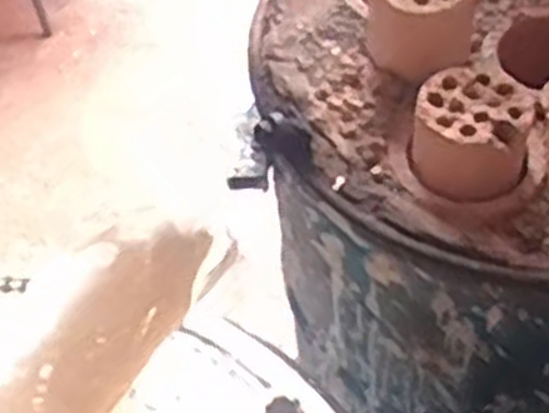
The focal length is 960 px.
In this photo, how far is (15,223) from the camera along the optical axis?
1761 mm

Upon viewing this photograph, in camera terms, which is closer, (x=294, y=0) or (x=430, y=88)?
(x=430, y=88)

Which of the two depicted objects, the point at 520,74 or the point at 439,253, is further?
the point at 520,74

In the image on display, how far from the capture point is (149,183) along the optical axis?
177.8 centimetres

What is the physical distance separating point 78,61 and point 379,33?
47.95 inches

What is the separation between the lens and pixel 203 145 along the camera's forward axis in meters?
1.827

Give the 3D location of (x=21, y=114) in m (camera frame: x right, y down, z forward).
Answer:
(-0.489, -0.178, 1.898)

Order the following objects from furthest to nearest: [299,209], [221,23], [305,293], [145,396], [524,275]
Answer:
[221,23] → [305,293] → [299,209] → [524,275] → [145,396]

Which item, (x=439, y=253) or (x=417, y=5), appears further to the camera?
(x=417, y=5)

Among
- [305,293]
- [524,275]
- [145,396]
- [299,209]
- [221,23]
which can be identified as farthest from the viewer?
[221,23]

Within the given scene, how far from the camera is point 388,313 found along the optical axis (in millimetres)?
882

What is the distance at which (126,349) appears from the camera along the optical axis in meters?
0.395

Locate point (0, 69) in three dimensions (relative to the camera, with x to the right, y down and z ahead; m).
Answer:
(-0.543, -0.271, 1.948)

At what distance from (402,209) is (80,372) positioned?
49.3cm

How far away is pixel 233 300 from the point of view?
1.568 metres

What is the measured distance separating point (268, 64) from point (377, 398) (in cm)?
37.4

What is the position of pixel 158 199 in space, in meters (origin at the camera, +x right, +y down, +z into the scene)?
(-0.209, -0.012, 1.742)

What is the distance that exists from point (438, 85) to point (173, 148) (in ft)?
3.469

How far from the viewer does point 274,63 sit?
92.9cm

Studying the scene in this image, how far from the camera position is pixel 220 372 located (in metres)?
0.678

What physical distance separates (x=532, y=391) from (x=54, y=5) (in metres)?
1.565

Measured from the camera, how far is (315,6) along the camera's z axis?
0.991 meters

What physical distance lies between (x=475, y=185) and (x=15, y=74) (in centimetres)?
136.7
